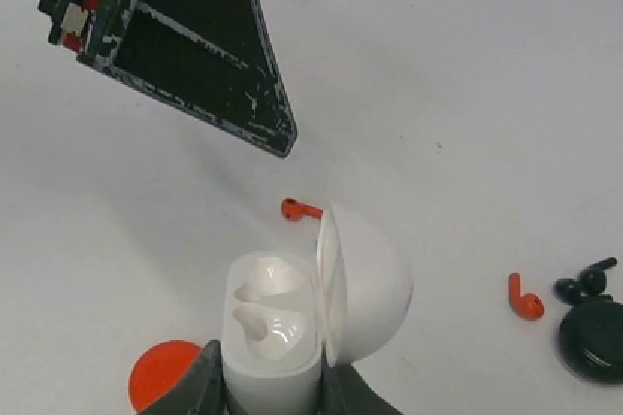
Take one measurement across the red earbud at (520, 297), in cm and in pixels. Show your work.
Real size ≈ 2.9 cm
Edges: (508, 282), (538, 319)
Size in pixels = sqrt((538 - 508)^2 + (319 - 282)^2) = 48 px
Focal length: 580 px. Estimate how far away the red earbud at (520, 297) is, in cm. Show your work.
Depth = focal length * real size / size in pixels = 580 * 2.9 / 48 = 35.0 cm
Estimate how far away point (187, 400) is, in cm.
10.3
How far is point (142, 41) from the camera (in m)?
0.194
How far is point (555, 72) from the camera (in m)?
0.458
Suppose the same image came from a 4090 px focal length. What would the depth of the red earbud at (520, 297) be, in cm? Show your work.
Depth = focal length * real size / size in pixels = 4090 * 2.9 / 48 = 247.1 cm
